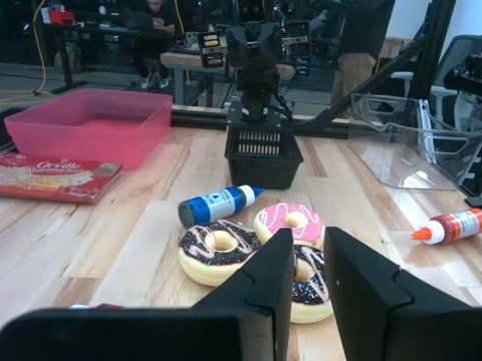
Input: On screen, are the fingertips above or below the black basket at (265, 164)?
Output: below
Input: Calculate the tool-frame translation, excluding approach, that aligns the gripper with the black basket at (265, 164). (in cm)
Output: left by 3.5 cm, down by 7.9 cm
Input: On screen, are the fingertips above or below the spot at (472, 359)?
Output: above
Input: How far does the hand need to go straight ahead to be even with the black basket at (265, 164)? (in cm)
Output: about 35.0 cm
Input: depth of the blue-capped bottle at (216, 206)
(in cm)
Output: about 38.5 cm
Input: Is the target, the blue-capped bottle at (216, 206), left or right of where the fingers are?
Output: left
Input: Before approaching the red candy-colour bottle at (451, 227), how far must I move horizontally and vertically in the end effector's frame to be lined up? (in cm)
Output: right by 19.8 cm, down by 13.2 cm
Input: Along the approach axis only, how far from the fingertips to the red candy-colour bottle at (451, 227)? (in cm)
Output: about 26.1 cm
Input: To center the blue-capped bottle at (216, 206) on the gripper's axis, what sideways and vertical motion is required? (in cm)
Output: left by 8.9 cm, down by 10.1 cm
